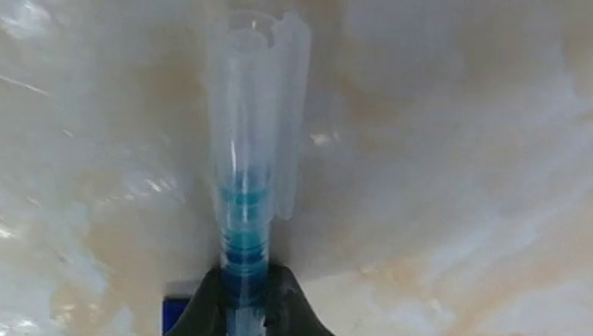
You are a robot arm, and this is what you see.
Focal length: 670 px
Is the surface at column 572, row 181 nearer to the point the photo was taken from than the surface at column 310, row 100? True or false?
false
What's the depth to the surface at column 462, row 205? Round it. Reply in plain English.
Estimated at 5 inches.
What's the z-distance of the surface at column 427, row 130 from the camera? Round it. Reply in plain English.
It's roughly 5 inches from the lens.
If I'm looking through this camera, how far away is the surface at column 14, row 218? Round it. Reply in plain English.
It's about 5 inches away.
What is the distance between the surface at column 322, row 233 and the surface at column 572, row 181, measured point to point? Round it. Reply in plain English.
I'd say 2 inches.
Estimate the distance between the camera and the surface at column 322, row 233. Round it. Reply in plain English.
I'd say 5 inches.
